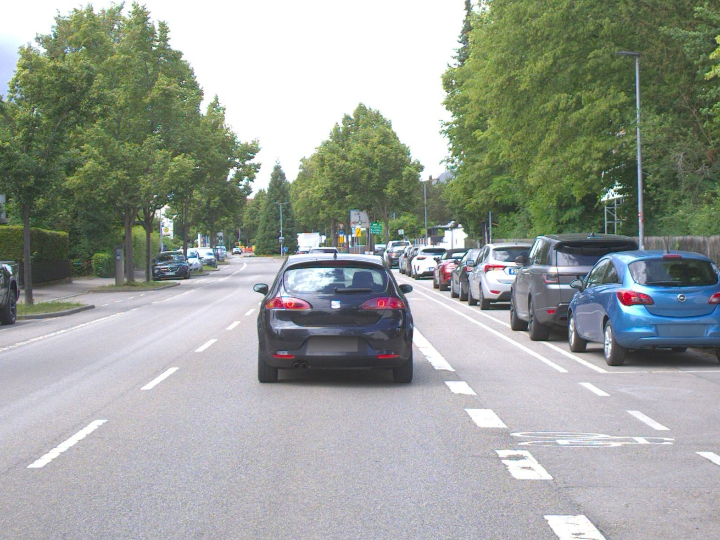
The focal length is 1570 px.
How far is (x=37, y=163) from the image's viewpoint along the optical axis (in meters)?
40.1

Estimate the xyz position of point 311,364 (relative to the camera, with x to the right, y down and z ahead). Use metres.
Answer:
(-0.51, 0.99, 16.55)

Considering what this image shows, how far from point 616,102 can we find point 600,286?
64.2ft

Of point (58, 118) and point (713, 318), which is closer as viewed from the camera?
point (713, 318)

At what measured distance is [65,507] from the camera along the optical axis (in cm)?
921

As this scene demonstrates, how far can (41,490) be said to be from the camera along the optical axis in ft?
32.6

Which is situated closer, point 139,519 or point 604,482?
point 139,519

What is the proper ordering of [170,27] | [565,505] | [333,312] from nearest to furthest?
[565,505] → [333,312] → [170,27]

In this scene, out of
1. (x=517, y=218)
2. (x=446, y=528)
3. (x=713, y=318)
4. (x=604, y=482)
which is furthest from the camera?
(x=517, y=218)

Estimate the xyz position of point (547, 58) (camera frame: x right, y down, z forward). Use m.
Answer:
(5.18, -5.79, 43.31)

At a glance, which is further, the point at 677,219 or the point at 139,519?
the point at 677,219

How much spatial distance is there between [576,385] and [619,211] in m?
37.3

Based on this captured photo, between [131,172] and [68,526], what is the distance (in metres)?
51.4

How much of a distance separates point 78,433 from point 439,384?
5.69 metres

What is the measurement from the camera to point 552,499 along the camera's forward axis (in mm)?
9567

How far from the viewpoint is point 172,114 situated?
200ft

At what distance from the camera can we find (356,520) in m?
8.87

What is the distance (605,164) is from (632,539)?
109 feet

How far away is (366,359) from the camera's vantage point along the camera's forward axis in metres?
16.4

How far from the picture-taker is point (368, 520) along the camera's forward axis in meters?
8.90

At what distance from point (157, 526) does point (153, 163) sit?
51.7 metres

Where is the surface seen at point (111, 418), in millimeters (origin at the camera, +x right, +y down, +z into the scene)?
(-2198, 1302, 13917)

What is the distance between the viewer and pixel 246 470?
421 inches
